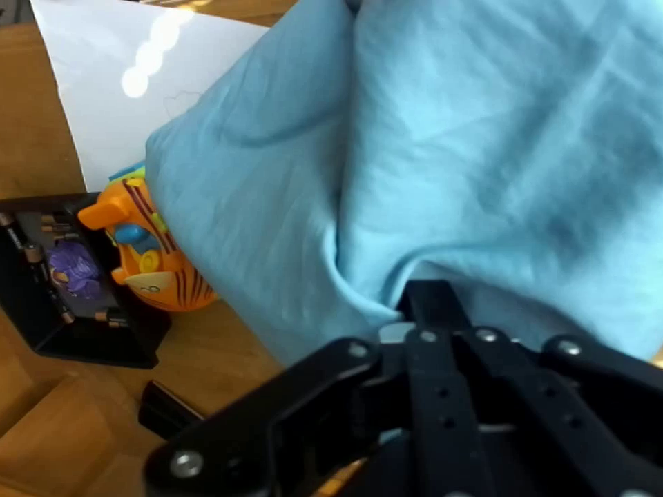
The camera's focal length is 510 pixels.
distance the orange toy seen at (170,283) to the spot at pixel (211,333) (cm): 13.1
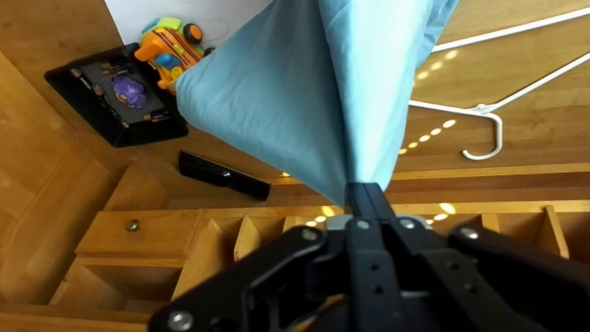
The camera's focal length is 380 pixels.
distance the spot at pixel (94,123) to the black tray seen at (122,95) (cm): 9.1
